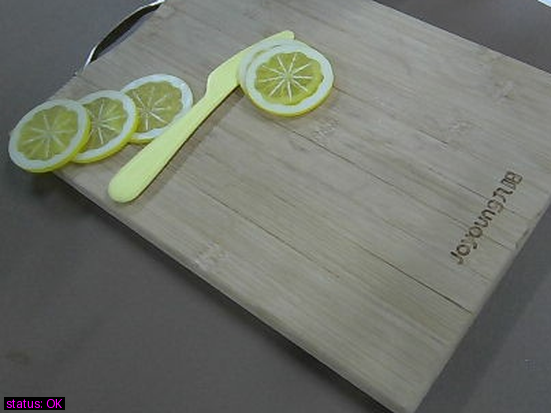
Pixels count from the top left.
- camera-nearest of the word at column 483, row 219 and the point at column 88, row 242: The word at column 483, row 219.
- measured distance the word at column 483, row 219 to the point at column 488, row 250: 0.02 metres.
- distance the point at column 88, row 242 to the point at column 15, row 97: 0.15 metres.
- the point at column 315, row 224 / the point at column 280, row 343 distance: 0.07 metres.
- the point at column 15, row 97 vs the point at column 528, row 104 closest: The point at column 528, row 104.
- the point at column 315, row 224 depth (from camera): 0.37 metres.
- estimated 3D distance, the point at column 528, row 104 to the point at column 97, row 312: 0.29 metres.
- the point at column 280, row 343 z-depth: 0.36 metres.
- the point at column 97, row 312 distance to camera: 0.39 metres.
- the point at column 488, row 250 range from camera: 0.34 metres.
